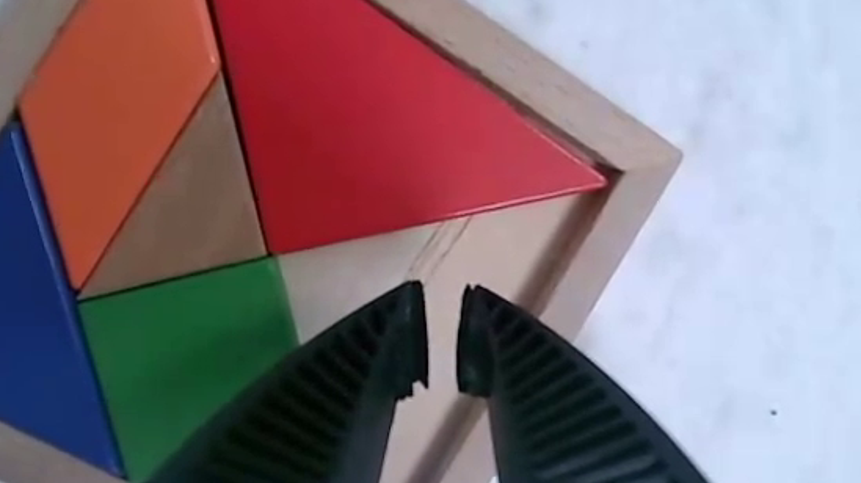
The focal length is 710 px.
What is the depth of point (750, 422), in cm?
16.5
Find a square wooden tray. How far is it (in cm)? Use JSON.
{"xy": [549, 256], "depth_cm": 15.0}
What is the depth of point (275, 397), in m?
0.101
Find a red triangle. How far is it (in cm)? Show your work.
Location: (372, 138)
Opposite edges: (262, 220), (402, 27)
Apparent size = √((402 − 262)² + (220 − 27)²) = 238 px
Real size ≈ 4.5 cm
Distance from the camera = focal length × real size ÷ apparent size = 710 × 4.5 ÷ 238 = 13.4 cm
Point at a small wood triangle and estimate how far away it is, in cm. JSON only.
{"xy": [192, 225], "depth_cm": 13.0}
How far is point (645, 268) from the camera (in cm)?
15.7
